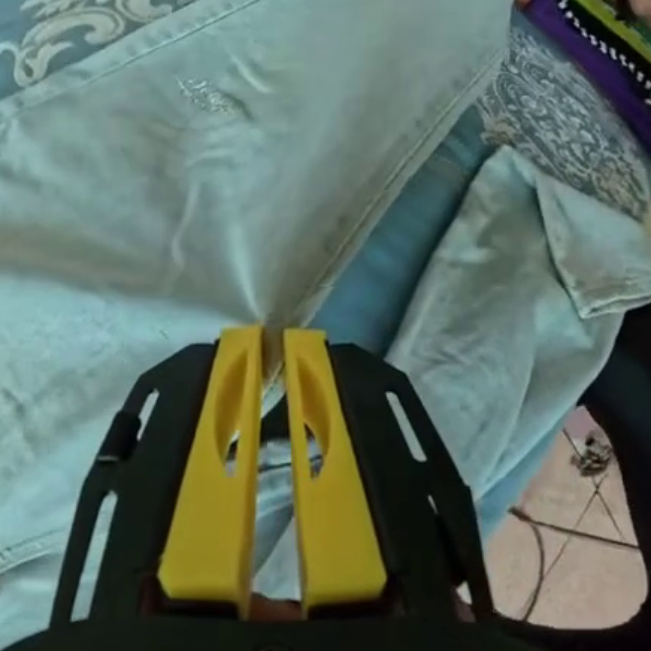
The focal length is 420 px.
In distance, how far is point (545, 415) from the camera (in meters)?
0.311

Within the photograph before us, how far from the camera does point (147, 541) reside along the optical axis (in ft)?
0.202

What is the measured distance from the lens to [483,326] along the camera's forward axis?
1.011 feet

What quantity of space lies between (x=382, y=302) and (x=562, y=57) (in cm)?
56.8

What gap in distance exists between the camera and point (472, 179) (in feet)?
1.218

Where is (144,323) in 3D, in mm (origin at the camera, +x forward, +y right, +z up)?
(230, -105, 2)

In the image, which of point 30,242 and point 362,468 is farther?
point 30,242

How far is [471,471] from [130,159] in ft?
1.054

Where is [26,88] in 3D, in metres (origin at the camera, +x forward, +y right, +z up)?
(0.249, -0.230, 0.194)

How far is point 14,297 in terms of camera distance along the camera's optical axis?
20.8 centimetres

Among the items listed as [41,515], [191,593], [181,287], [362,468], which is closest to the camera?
[191,593]

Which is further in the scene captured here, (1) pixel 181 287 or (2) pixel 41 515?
(1) pixel 181 287

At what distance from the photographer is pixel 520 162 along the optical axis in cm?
37.3

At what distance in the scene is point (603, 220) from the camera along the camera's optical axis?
1.309ft

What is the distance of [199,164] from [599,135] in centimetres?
55.4

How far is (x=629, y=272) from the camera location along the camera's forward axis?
39.6 cm

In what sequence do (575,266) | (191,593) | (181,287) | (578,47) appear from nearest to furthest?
1. (191,593)
2. (181,287)
3. (575,266)
4. (578,47)

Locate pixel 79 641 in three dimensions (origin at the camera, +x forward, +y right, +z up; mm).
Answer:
(42, -33, -44)

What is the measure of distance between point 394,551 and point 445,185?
346mm

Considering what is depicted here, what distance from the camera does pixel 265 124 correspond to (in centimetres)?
30.1

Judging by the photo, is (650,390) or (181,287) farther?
(650,390)

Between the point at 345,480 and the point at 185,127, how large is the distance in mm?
291

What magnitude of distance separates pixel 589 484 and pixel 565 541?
195 mm
